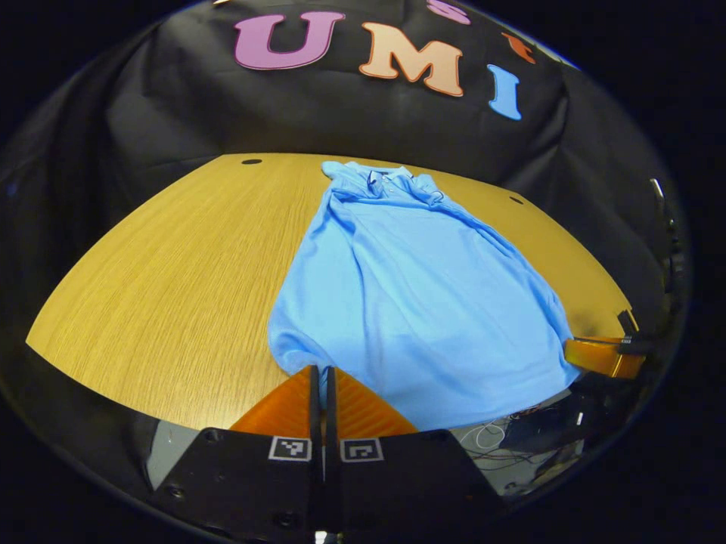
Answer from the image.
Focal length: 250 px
The distance from the camera to point 234,372 comes out to 0.125 m.
Of point 240,114 and point 221,248, the more remote from the camera is point 240,114.
The range from the camera to point 228,279 is 0.187 m.
